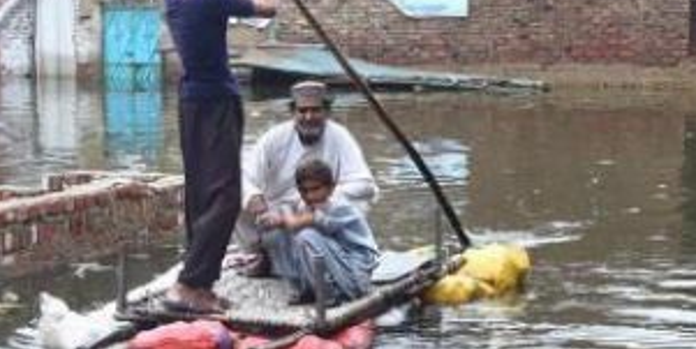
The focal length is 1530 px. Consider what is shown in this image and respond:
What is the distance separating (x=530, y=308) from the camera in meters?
7.86

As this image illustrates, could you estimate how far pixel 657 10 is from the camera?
965 inches

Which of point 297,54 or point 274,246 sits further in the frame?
point 297,54

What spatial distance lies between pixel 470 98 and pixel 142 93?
6.26 metres

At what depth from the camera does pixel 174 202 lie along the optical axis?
33.5 ft

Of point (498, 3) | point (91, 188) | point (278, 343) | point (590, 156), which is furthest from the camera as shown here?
point (498, 3)

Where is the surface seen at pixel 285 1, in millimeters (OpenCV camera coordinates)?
(-1053, -2903, 25841)

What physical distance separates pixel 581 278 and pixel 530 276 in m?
0.28

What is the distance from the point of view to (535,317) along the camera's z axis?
7.62 m

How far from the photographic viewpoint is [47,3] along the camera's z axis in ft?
97.3

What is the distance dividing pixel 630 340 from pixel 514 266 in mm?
1296

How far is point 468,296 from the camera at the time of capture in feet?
25.9

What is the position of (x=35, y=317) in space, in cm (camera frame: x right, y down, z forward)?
(-160, 73, 773)

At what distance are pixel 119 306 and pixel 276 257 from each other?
0.91 meters

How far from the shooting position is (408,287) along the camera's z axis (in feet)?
24.5

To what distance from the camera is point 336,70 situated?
2470 cm

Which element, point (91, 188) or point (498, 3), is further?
point (498, 3)

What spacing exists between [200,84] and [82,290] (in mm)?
2092

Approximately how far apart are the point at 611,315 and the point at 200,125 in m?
2.26

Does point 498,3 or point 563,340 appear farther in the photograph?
point 498,3

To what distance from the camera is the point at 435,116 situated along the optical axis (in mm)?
19671

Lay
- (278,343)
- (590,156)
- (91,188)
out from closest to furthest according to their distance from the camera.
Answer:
(278,343) < (91,188) < (590,156)

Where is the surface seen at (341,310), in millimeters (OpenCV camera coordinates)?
(-30, 600, 6732)
